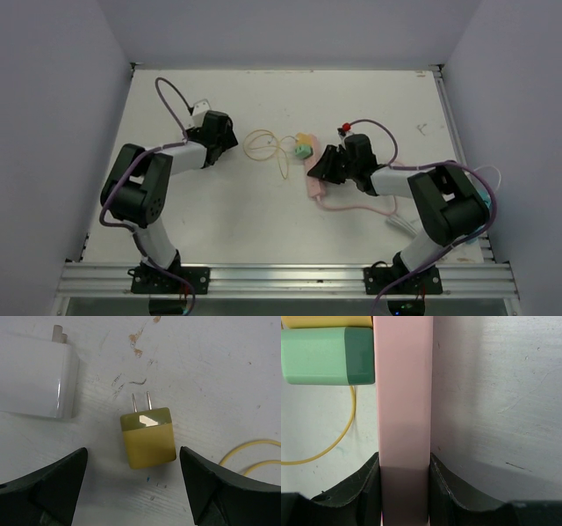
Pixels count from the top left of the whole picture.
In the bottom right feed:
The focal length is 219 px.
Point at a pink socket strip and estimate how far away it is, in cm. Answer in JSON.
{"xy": [402, 378], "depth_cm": 10.0}
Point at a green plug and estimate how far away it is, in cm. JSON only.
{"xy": [325, 355], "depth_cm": 10.0}
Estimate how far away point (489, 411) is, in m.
0.117
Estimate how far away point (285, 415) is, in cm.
29.2
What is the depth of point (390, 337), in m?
0.095
